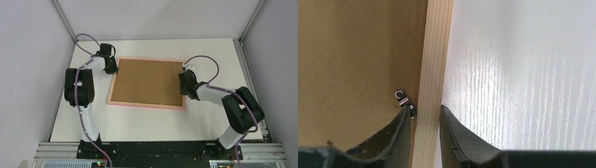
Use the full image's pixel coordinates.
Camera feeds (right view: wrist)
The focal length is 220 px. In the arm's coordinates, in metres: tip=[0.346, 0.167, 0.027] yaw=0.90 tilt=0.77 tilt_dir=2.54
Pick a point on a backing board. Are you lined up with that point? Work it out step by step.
Backing board: pixel (330, 36)
Where the gripper would land if lowered vertically: (425, 111)
Error right in the image: about -0.065 m
Error up in the image: about 0.053 m
Image right, in the arm's axes = (cos(yaw), sin(yaw)) = (cos(0.90), sin(0.90)) = (0.622, 0.783)
Image up, in the arm's axes = (-sin(yaw), cos(yaw)) = (-0.783, 0.622)
Move = error right * image right + error up * image up = -0.065 * (0.622, 0.783) + 0.053 * (-0.783, 0.622) = (-0.082, -0.018) m
New position = tip + move = (0.346, 0.167) + (-0.082, -0.018) = (0.264, 0.149) m
Length of the move = sqrt((-0.082)^2 + (-0.018)^2) = 0.084 m
Lined up (within 0.02 m)? 0.084 >= 0.02, so no
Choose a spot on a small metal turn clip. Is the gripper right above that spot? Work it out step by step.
Small metal turn clip: pixel (402, 97)
Where the gripper would land if lowered vertically: (425, 111)
Error right in the image: about -0.016 m
Error up in the image: about 0.009 m
Image right, in the arm's axes = (cos(yaw), sin(yaw)) = (cos(0.90), sin(0.90)) = (0.622, 0.783)
Image up, in the arm's axes = (-sin(yaw), cos(yaw)) = (-0.783, 0.622)
Move = error right * image right + error up * image up = -0.016 * (0.622, 0.783) + 0.009 * (-0.783, 0.622) = (-0.017, -0.007) m
New position = tip + move = (0.346, 0.167) + (-0.017, -0.007) = (0.329, 0.160) m
Length of the move = sqrt((-0.017)^2 + (-0.007)^2) = 0.018 m
Lined up (within 0.02 m)? 0.018 < 0.02, so yes
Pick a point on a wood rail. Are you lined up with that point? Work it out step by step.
Wood rail: pixel (437, 25)
Where the gripper would land if lowered vertically: (425, 111)
Error right in the image: about 0.010 m
Error up in the image: about 0.058 m
Image right, in the arm's axes = (cos(yaw), sin(yaw)) = (cos(0.90), sin(0.90)) = (0.622, 0.783)
Image up, in the arm's axes = (-sin(yaw), cos(yaw)) = (-0.783, 0.622)
Move = error right * image right + error up * image up = 0.010 * (0.622, 0.783) + 0.058 * (-0.783, 0.622) = (-0.039, 0.044) m
New position = tip + move = (0.346, 0.167) + (-0.039, 0.044) = (0.307, 0.211) m
Length of the move = sqrt((-0.039)^2 + 0.044^2) = 0.059 m
Lined up (within 0.02 m)? 0.059 >= 0.02, so no
